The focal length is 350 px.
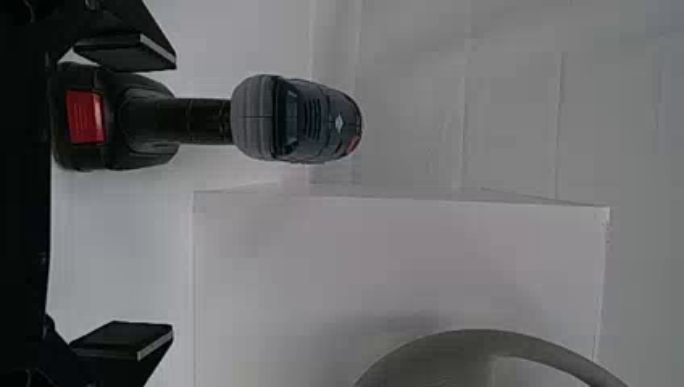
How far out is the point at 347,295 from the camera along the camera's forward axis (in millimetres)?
350

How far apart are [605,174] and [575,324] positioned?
0.73m

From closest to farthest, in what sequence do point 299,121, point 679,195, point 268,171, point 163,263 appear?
point 299,121, point 163,263, point 268,171, point 679,195

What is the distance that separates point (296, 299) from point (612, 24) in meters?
1.02

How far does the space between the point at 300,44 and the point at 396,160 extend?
1.215 ft

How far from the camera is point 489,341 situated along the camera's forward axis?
0.890ft

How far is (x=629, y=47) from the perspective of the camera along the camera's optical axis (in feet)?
2.80

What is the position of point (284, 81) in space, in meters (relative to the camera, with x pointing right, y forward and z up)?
(-0.028, 0.170, 0.056)

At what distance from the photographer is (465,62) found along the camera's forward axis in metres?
0.89

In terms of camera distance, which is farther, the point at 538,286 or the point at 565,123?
the point at 565,123

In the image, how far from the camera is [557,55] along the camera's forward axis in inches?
34.23

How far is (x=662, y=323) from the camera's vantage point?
2.862ft

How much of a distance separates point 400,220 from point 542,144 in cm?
72.7

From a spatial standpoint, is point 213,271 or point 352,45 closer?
point 213,271

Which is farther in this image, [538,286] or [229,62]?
[229,62]

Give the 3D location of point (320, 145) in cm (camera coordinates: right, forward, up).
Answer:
(-1.2, 19.6, 2.8)

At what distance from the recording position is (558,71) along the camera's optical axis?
87.1 cm

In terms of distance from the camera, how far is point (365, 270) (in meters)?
0.35

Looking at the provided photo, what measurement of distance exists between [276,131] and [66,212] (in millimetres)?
158

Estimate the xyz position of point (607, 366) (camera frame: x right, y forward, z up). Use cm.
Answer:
(68.7, 89.0, -44.1)

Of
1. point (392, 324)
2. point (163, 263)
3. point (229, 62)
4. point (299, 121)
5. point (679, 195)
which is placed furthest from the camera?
point (679, 195)

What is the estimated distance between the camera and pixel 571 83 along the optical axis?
0.87 metres

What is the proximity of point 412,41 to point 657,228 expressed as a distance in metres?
0.78
